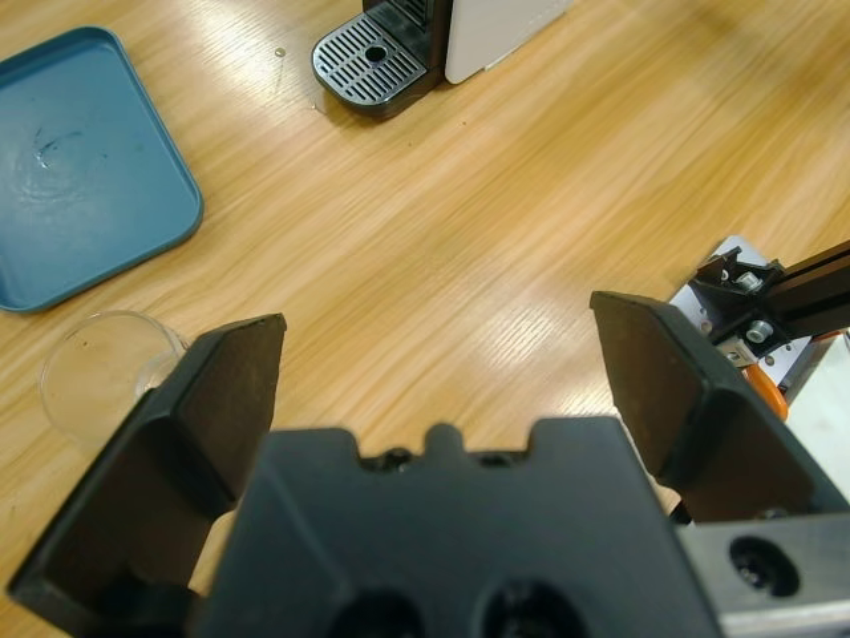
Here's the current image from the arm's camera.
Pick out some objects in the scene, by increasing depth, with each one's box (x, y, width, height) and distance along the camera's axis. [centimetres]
clear glass cup: [40, 311, 146, 141], 28.5 cm
black metal bracket: [688, 242, 162, 117], 29.1 cm
blue plastic tray: [0, 27, 203, 284], 31.4 cm

